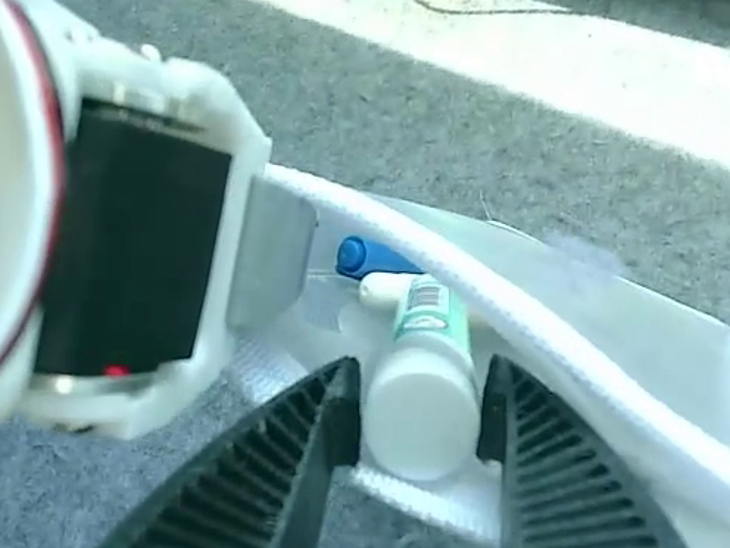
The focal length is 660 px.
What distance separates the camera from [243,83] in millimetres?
409

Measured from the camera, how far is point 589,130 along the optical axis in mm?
330

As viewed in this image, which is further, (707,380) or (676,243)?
(676,243)

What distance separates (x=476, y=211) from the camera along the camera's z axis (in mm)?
331

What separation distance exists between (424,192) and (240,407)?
0.464 ft

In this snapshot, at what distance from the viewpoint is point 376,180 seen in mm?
355

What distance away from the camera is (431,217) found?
1.098 feet

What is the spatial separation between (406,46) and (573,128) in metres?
0.11

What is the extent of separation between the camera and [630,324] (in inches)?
11.02

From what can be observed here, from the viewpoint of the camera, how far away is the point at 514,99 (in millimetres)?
349

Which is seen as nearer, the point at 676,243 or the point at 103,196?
the point at 103,196

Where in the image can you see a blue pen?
(373, 257)

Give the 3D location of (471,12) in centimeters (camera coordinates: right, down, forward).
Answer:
(6.2, -15.2, 38.0)

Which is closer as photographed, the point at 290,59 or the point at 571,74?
the point at 571,74

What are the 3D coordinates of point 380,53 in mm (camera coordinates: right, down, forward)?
(9, -130, 388)

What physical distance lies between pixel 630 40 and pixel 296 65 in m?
0.19

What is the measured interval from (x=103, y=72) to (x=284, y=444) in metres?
0.06

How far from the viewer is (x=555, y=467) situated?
0.10 metres
